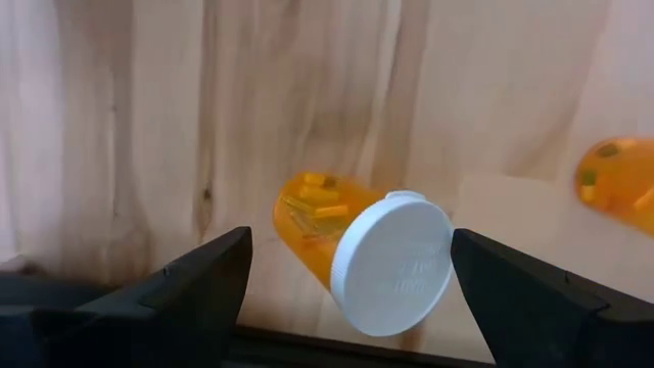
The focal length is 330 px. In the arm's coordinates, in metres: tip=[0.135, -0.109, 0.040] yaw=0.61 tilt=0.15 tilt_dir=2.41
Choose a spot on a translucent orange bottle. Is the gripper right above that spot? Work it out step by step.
Translucent orange bottle: pixel (614, 179)
Going straight down, the gripper lands at: (359, 244)
Gap right in the picture ≈ 0.115 m
Gap up in the picture ≈ 0.014 m
Picture right, in the arm's axes = (cos(yaw), sin(yaw)) = (cos(0.61), sin(0.61)) = (0.820, 0.573)
Picture up, in the arm's axes = (-sin(yaw), cos(yaw)) = (-0.573, 0.820)
Move = gap right × picture right + gap up × picture up = 0.115 × (0.820, 0.573) + 0.014 × (-0.573, 0.820) = (0.086, 0.077) m
New position = tip + move = (0.135, -0.109) + (0.086, 0.077) = (0.221, -0.032) m
Length of the move = √(0.086² + 0.077²) = 0.115 m
Lined up (within 0.02 m)? 0.115 ≥ 0.02, so no
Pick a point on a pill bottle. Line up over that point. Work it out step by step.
Pill bottle: pixel (366, 235)
Going straight down, the gripper lands at: (359, 244)
Gap right in the picture ≈ 0.001 m
Gap up in the picture ≈ 0.005 m
Picture right, in the arm's axes = (cos(yaw), sin(yaw)) = (cos(0.61), sin(0.61)) = (0.820, 0.573)
Picture up, in the arm's axes = (-sin(yaw), cos(yaw)) = (-0.573, 0.820)
Move = gap right × picture right + gap up × picture up = 0.001 × (0.820, 0.573) + 0.005 × (-0.573, 0.820) = (-0.002, 0.005) m
New position = tip + move = (0.135, -0.109) + (-0.002, 0.005) = (0.133, -0.104) m
Length of the move = √((-0.002)² + 0.005²) = 0.005 m
Lined up before moving (within 0.02 m)? 0.005 < 0.02, so yes
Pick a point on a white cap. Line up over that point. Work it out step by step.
White cap: pixel (391, 265)
Going straight down, the gripper lands at: (359, 244)
Gap right in the picture ≈ 0.010 m
Gap up in the picture ≈ -0.006 m
Picture right, in the arm's axes = (cos(yaw), sin(yaw)) = (cos(0.61), sin(0.61)) = (0.820, 0.573)
Picture up, in the arm's axes = (-sin(yaw), cos(yaw)) = (-0.573, 0.820)
Move = gap right × picture right + gap up × picture up = 0.010 × (0.820, 0.573) + (-0.006) × (-0.573, 0.820) = (0.012, 0.001) m
New position = tip + move = (0.135, -0.109) + (0.012, 0.001) = (0.147, -0.108) m
Length of the move = √(0.012² + 0.001²) = 0.012 m
Lined up before moving (within 0.02 m)? 0.012 < 0.02, so yes
